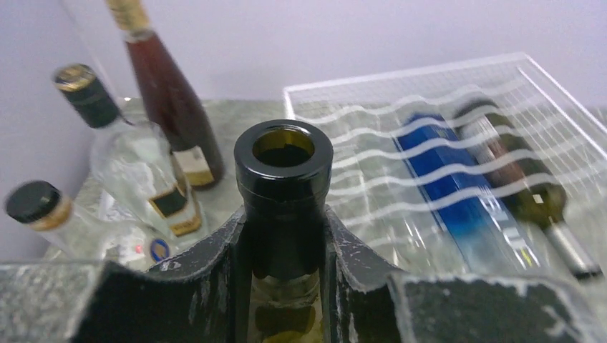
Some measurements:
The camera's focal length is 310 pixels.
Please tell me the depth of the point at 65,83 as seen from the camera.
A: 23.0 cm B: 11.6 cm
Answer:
A
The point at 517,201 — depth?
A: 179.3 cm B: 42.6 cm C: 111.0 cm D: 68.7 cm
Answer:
B
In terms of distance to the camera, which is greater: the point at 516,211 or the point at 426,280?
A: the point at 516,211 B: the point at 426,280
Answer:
A
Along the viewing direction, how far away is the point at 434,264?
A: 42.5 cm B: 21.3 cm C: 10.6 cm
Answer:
A
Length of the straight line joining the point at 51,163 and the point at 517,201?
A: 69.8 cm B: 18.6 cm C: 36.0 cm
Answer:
A
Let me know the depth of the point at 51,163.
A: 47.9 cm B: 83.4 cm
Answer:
A
